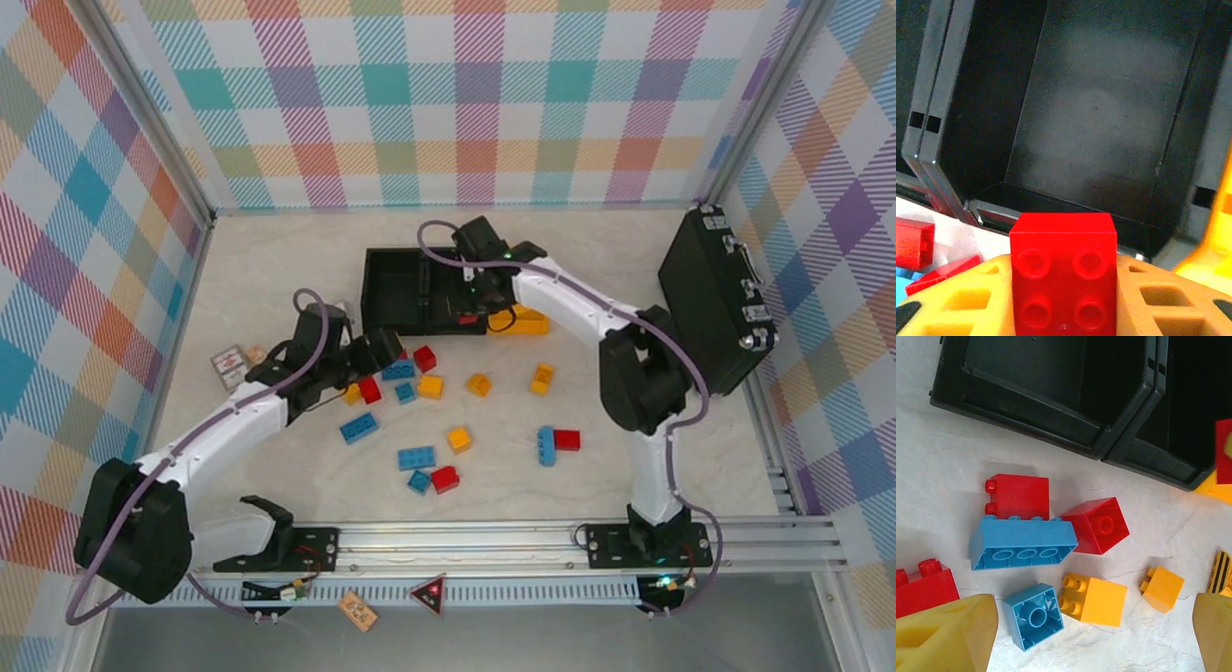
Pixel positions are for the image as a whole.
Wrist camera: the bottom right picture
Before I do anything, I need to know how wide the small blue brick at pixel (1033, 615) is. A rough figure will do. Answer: 0.04 m.
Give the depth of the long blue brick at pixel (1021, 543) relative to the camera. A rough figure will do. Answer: 0.17 m.
